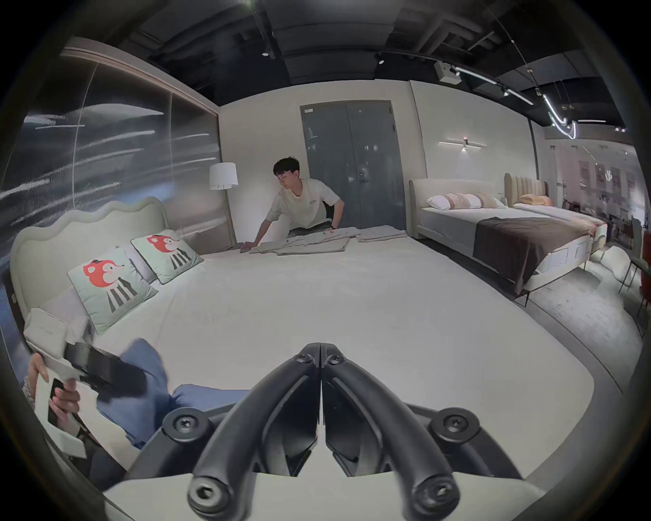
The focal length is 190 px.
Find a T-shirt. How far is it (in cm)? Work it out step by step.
Pixel: (306, 210)
Edges: (277, 193), (325, 214)
Apparent span = sqrt((325 - 277)^2 + (214 - 193)^2) = 52 px
True span ≈ 47.5 cm
Depth = focal length * true span / apparent span = 190 * 47.5 / 52 = 173.6 cm
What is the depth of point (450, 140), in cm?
244.1
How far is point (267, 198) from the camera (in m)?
2.818
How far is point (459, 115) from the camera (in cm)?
224.9
